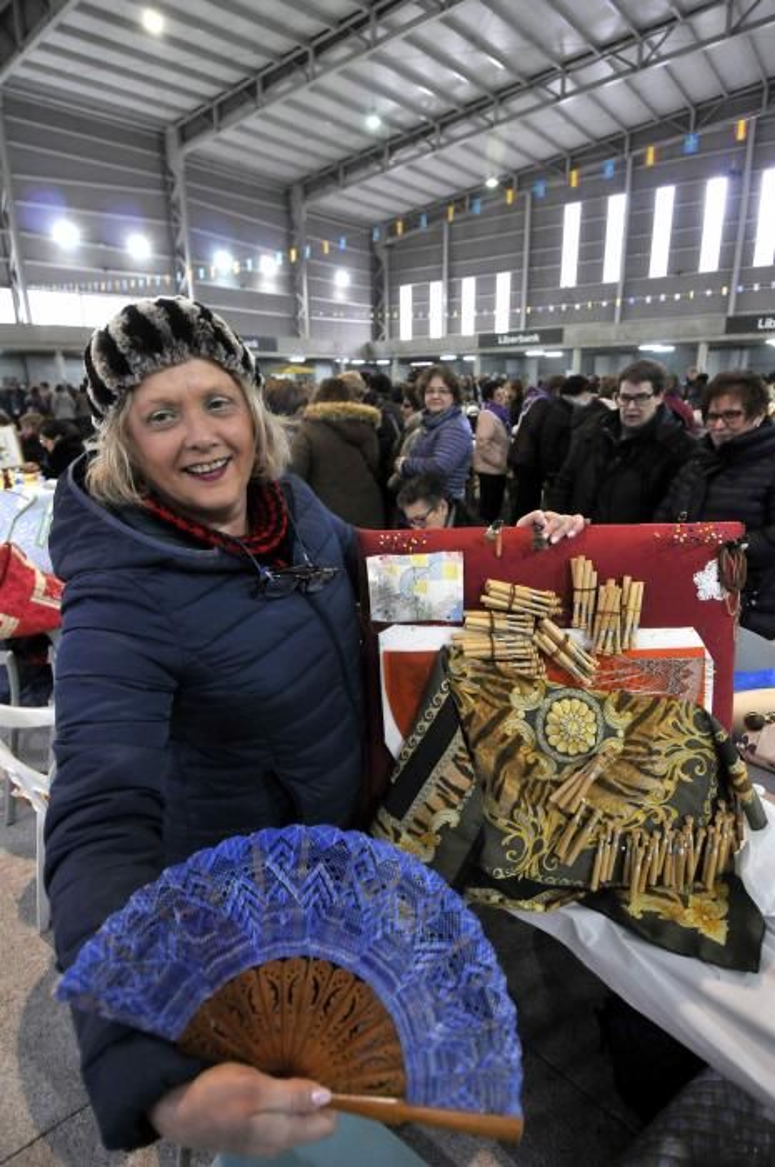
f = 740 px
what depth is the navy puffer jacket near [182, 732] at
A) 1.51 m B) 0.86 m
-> B) 0.86 m
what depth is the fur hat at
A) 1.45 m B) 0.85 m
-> B) 0.85 m
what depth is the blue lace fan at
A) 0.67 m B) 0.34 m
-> A) 0.67 m
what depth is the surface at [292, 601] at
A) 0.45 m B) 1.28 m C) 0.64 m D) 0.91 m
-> D) 0.91 m
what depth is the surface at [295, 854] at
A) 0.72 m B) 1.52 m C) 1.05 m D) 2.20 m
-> A) 0.72 m
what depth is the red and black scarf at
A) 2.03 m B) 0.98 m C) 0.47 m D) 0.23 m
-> B) 0.98 m
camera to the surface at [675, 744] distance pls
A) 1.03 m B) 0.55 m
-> A) 1.03 m
